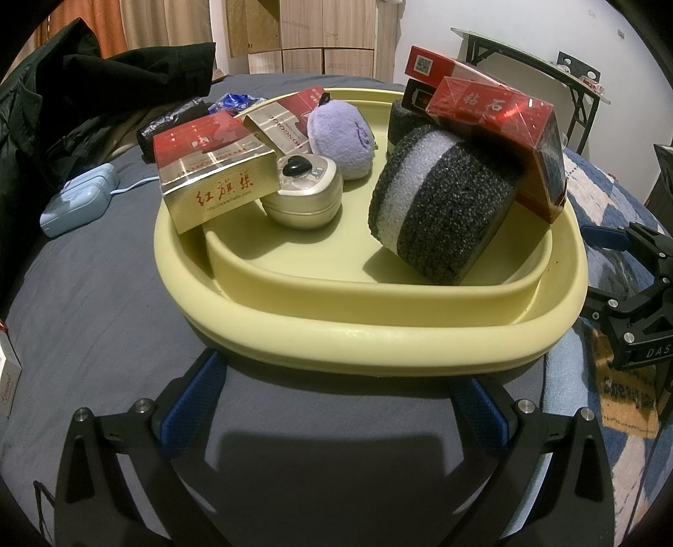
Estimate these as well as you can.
Which is more close to camera, the spot at (487,341) or the spot at (194,197)?
Answer: spot at (487,341)
Of the spot at (367,155) and the spot at (337,61), which has the smaller depth?
Answer: spot at (367,155)
Give me the depth of the spot at (411,168). Use millimeters. Just the number.
Answer: 90
Guess how far the spot at (128,247) is from the lens. Use millimeters. Just the number.
Answer: 147
Where along the depth axis is the spot at (523,369), counting from the camera? Use millimeters. Just the number.
Answer: 97
The spot at (523,369) from the spot at (337,61), distance? Use millimeters. Just the number.
Answer: 1934
